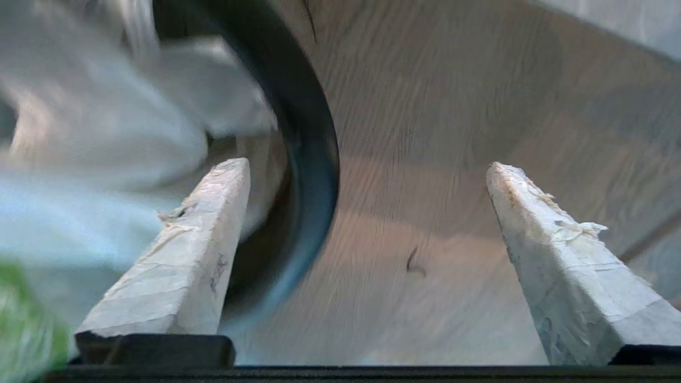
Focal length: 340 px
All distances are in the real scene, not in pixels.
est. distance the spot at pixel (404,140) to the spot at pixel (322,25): 19.9 cm
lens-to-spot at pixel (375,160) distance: 52.7 cm
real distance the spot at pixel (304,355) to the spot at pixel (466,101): 55.5 cm
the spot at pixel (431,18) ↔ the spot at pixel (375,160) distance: 20.7 cm
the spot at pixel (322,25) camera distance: 42.9 cm
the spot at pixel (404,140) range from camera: 52.0 cm
